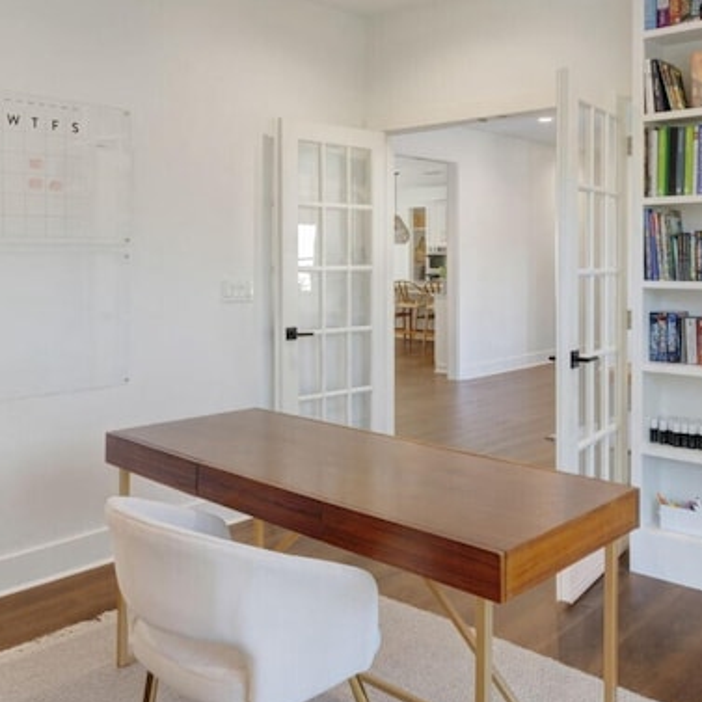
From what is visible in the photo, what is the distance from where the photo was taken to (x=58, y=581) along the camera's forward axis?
11.2ft

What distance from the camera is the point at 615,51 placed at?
11.5ft

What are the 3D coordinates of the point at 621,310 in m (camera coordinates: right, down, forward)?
(1.21, -0.19, 3.60)

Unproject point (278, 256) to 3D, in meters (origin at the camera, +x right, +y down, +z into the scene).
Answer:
(-0.36, -0.48, 3.99)

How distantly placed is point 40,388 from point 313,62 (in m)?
2.23

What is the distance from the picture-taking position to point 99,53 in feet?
11.0

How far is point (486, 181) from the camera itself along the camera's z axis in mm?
8398

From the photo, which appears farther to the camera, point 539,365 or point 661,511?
point 539,365

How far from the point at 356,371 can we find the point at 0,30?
243 cm

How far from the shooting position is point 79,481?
351 centimetres

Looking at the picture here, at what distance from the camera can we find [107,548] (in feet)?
11.9

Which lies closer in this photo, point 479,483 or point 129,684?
point 479,483

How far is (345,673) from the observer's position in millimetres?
1781

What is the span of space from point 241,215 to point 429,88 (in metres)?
1.25

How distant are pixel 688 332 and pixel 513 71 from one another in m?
1.53

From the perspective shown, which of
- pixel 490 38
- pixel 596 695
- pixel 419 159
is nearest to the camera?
pixel 596 695

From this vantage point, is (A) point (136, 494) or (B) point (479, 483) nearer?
(B) point (479, 483)

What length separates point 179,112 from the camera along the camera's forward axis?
12.1 feet

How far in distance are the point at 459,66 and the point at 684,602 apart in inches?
106

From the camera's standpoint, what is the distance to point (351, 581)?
67.9 inches

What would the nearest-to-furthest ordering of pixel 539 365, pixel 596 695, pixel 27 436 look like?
pixel 596 695, pixel 27 436, pixel 539 365

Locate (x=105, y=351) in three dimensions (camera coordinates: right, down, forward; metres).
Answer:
(-1.06, -0.01, 3.50)

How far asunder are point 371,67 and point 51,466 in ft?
9.02
